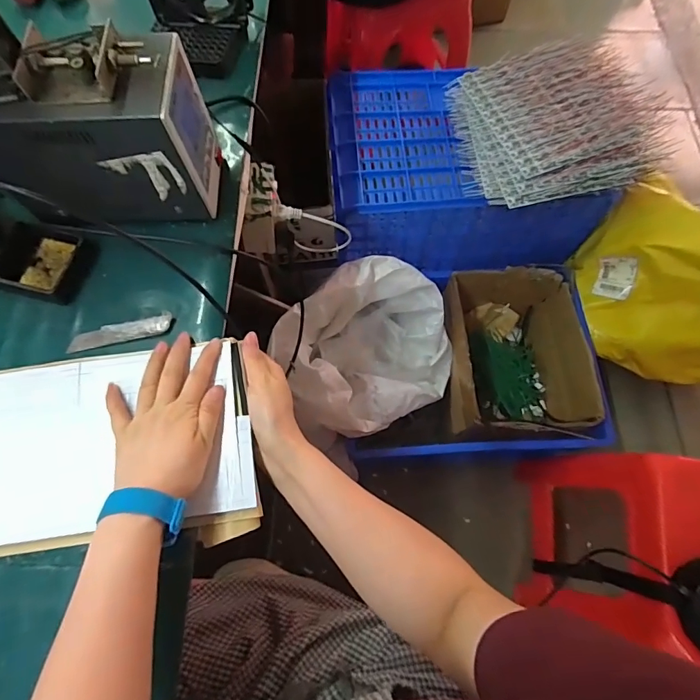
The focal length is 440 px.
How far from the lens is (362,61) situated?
1113mm

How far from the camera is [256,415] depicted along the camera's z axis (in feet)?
1.287

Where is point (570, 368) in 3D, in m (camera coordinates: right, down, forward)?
(0.477, 0.040, 0.939)

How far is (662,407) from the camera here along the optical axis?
106.3cm

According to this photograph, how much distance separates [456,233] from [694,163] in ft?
3.144

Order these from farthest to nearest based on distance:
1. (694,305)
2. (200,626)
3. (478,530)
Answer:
1. (478,530)
2. (694,305)
3. (200,626)

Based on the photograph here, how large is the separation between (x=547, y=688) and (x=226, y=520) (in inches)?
10.12

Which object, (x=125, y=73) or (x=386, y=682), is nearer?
(x=125, y=73)

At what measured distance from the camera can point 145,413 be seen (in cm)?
37.7

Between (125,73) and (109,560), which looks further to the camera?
(125,73)

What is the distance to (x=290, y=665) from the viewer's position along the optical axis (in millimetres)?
435

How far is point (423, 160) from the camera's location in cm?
88.7

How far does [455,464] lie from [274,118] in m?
1.105

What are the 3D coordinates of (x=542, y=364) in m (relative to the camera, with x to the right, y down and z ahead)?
(0.472, 0.035, 1.067)

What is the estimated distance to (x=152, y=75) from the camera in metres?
0.354

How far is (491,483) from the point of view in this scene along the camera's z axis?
102.8 cm

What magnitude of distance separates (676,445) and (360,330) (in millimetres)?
858

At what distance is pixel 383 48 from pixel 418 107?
10.60 inches

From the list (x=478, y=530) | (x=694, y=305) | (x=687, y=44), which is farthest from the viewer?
(x=687, y=44)

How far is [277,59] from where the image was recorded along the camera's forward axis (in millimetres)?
1192

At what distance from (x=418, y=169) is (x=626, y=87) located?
0.398 meters

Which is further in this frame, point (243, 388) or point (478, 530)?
point (478, 530)

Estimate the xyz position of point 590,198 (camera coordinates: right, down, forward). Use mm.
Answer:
(458, -288, 827)
